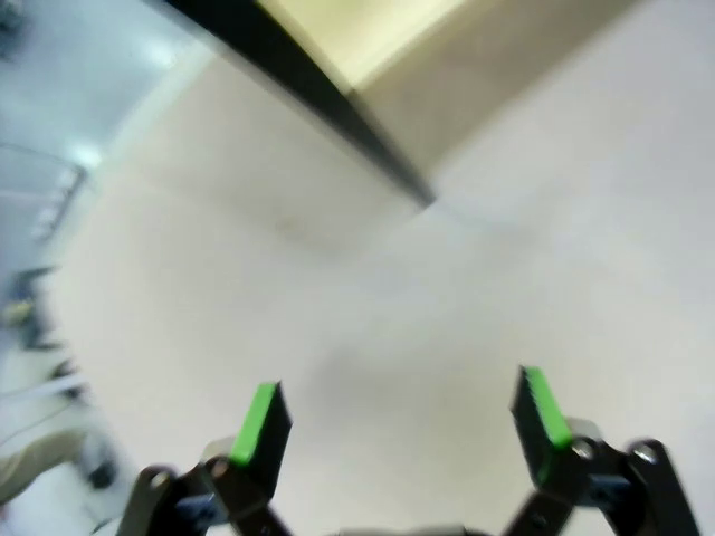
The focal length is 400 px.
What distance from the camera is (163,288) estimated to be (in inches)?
11.69

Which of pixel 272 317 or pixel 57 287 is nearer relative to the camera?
pixel 272 317

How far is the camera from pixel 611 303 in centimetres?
21.8

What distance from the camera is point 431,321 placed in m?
0.248

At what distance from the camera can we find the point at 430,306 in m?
0.248

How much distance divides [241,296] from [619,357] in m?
0.260

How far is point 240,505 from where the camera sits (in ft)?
0.256

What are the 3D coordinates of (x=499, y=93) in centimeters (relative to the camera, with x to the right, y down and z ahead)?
(8.7, -12.4, 23.1)

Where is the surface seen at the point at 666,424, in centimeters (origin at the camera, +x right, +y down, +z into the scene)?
(20.7, 9.6, 21.0)

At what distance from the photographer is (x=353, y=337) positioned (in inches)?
10.26

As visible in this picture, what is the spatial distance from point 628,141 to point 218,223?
0.955 feet

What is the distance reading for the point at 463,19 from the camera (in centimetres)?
23.5

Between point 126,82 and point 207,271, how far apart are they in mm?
1523

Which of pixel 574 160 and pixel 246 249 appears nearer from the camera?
pixel 574 160

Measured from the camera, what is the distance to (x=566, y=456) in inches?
3.36

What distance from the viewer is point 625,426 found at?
0.218 meters

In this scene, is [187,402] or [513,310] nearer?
[513,310]

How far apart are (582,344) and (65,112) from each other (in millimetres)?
1993

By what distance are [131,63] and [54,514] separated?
5.850 feet

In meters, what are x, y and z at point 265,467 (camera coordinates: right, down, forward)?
(-0.028, 0.051, 0.103)

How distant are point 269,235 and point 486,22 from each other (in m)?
0.215
